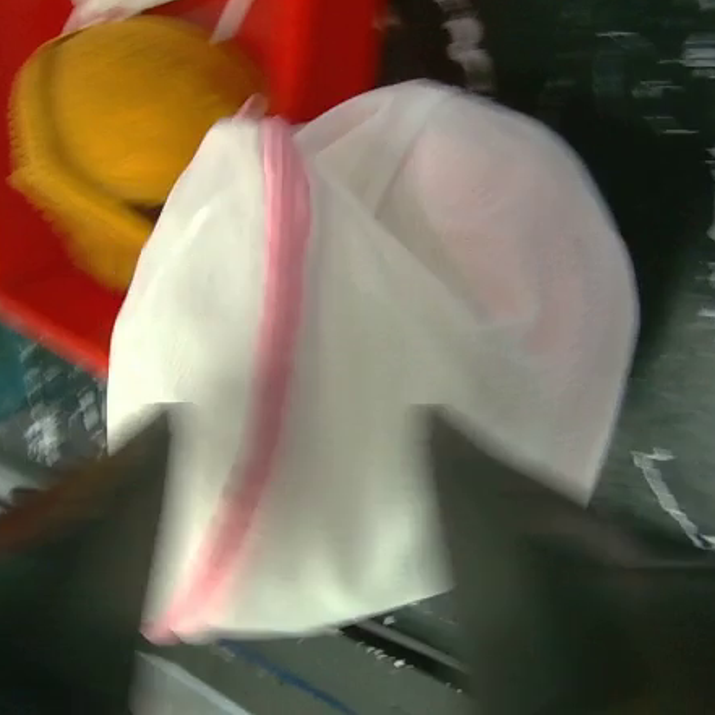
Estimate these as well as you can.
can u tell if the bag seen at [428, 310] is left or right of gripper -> right
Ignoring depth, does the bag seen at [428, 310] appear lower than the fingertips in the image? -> no
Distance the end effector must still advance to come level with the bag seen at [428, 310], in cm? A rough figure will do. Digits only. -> 2
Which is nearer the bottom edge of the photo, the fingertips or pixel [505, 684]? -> pixel [505, 684]
